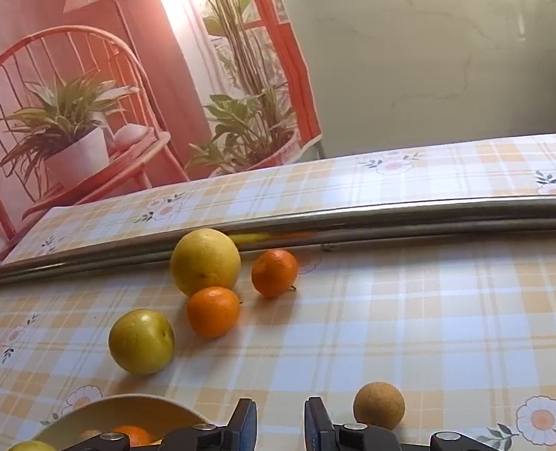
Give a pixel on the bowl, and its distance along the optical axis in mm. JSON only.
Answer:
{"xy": [118, 408], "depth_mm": 236}

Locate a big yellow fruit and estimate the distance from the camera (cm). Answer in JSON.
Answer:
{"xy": [205, 261], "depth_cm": 30.6}

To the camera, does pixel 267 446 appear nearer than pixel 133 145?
Yes

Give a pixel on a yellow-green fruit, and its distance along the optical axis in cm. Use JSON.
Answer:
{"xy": [141, 341], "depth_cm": 26.8}

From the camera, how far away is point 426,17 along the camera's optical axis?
1160mm

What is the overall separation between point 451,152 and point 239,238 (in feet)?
0.821

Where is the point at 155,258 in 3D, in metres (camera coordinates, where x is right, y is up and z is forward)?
(-0.119, -0.030, 0.399)

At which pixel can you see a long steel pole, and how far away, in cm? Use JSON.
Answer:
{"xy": [413, 221], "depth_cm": 31.3}

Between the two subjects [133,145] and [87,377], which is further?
[133,145]

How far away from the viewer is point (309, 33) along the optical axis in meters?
1.244

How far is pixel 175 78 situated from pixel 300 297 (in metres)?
0.787

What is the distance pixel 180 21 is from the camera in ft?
2.980

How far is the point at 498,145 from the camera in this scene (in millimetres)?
421

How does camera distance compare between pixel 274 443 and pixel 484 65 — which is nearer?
pixel 274 443

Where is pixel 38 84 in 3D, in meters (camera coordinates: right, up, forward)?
(-0.463, 0.301, 0.713)

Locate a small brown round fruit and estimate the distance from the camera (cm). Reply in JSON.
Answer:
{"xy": [378, 405], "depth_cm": 19.5}

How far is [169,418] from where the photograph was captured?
0.728 ft

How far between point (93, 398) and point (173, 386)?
0.072 meters

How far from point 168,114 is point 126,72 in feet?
0.485

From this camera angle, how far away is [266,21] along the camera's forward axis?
3.564 feet

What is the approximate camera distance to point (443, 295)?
0.877ft

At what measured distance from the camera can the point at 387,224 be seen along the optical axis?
0.320 m
